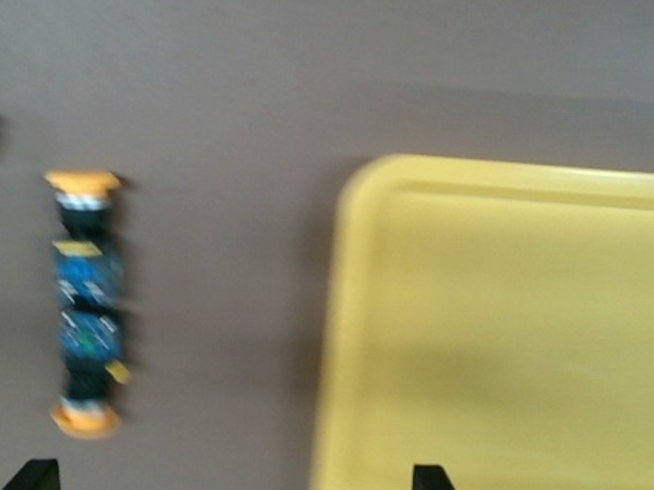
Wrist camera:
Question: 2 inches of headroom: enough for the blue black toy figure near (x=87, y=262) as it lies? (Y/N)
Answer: Y

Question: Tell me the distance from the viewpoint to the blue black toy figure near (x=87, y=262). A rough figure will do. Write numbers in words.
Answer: fourteen inches

